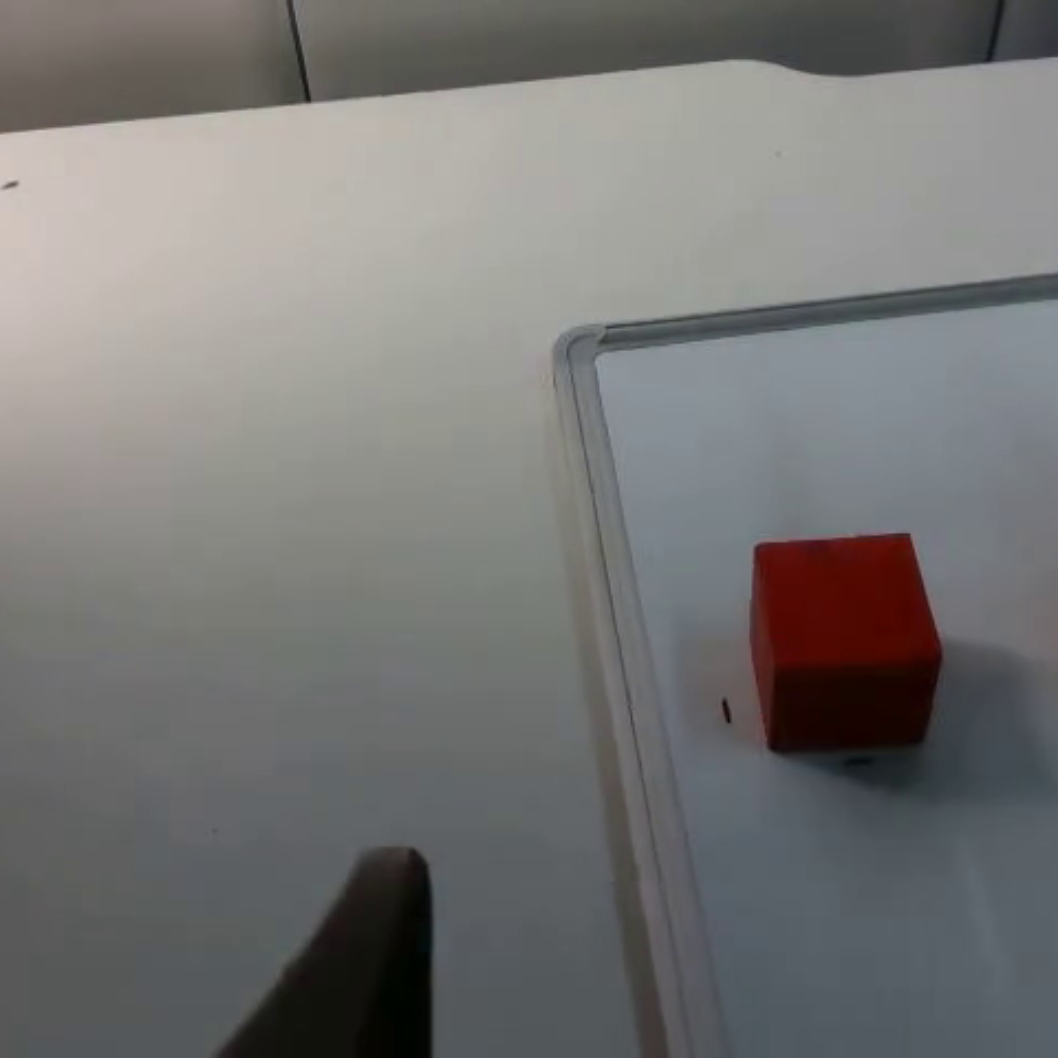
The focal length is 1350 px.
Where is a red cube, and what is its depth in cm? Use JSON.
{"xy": [847, 651], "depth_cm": 40.8}
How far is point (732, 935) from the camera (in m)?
0.41
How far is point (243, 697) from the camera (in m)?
0.49
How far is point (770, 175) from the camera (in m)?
0.68
